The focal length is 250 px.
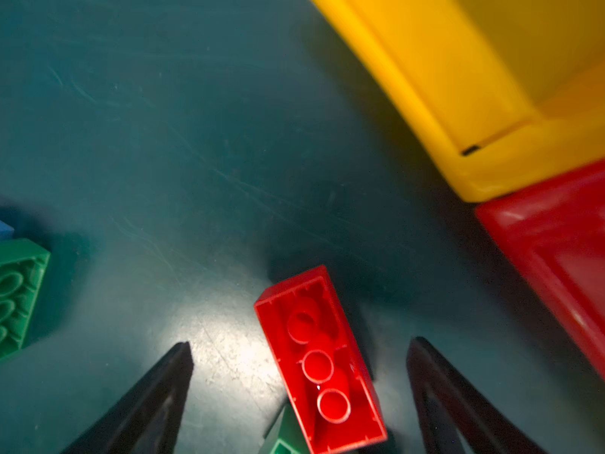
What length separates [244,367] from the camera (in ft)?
0.448

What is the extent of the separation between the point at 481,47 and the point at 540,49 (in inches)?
2.30

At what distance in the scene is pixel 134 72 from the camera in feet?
0.422

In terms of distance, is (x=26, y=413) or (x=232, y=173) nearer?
(x=232, y=173)

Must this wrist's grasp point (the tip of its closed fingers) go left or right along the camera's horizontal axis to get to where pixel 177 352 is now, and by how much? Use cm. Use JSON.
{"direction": "left", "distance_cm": 3.8}

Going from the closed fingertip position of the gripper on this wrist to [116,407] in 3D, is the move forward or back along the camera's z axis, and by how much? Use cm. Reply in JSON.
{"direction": "back", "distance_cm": 2.8}

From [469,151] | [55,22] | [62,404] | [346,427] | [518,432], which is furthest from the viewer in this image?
[62,404]

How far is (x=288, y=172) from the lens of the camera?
125 millimetres

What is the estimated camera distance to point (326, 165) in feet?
0.403

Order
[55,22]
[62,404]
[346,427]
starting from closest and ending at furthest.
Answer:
[346,427]
[55,22]
[62,404]

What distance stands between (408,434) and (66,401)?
19.5cm

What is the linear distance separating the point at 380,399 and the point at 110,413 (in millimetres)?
114

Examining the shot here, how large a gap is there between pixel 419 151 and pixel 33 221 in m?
0.219

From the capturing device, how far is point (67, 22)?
5.12 inches

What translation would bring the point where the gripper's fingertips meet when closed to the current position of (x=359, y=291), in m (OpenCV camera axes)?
(0.034, -0.017, 0.030)

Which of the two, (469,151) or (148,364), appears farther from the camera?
(148,364)

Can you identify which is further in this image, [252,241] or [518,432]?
[252,241]

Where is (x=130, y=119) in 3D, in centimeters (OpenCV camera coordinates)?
(-9.5, -5.5, 13.1)

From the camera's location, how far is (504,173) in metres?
0.082

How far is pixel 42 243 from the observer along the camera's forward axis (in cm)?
14.4

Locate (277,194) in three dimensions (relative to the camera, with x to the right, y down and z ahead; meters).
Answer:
(-0.013, -0.016, 0.127)

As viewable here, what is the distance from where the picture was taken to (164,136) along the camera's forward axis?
0.130m

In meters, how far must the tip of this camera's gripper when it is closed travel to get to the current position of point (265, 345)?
0.042

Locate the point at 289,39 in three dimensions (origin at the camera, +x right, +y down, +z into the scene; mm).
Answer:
(-6, -85, 119)

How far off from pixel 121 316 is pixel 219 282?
63mm

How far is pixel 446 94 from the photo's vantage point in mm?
82

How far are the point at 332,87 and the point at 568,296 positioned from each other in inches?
4.46
